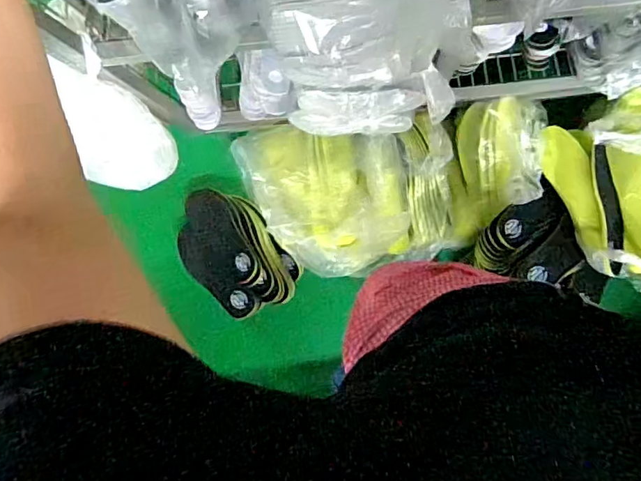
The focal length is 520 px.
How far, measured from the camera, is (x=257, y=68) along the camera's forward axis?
974 millimetres

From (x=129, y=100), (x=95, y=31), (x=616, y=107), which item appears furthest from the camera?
(x=616, y=107)

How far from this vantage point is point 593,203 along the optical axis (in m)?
1.05

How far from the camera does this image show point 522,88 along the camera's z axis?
1.07 m

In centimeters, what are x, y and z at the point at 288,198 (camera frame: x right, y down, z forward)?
(-6.5, -9.5, 110.8)

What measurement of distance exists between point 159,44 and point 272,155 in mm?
570

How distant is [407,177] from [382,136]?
114 mm

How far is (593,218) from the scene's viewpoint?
3.435 feet

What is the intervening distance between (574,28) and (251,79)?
0.62 metres

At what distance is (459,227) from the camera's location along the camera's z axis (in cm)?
115.0

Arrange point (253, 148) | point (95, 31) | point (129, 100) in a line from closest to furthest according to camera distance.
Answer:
point (95, 31) < point (129, 100) < point (253, 148)

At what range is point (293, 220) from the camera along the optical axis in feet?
3.65

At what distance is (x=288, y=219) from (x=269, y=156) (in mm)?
160

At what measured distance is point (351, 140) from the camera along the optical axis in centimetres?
110.6

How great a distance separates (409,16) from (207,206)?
0.82 m

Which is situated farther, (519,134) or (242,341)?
(242,341)

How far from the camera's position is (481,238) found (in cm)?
106.9

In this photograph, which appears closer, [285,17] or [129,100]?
[285,17]

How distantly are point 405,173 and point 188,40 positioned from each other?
61.4cm

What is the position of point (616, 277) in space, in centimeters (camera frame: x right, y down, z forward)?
(59.4, 7.0, 100.7)

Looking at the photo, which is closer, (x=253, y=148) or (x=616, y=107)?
(x=616, y=107)

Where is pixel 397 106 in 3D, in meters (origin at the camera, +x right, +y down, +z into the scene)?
(0.145, -0.254, 0.940)

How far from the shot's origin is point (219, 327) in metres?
1.28
